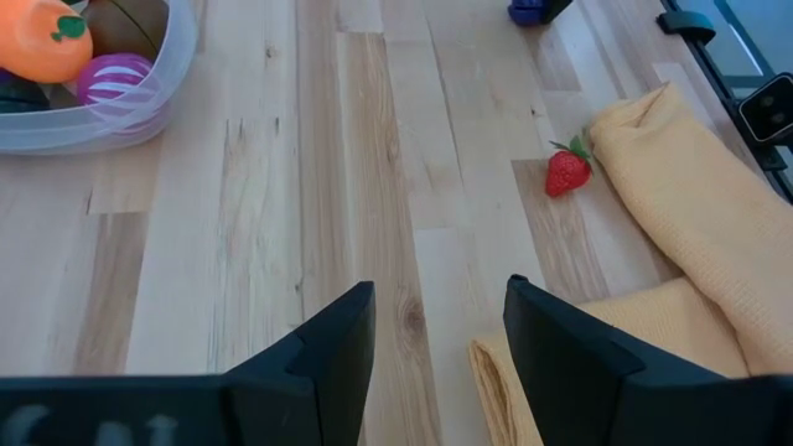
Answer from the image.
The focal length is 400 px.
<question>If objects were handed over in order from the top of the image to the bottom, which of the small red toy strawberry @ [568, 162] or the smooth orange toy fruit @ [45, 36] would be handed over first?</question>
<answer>the smooth orange toy fruit</answer>
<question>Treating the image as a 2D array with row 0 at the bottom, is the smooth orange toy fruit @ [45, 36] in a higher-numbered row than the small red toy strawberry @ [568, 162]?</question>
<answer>yes</answer>
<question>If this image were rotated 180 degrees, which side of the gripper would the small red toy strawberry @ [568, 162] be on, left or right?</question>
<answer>left</answer>
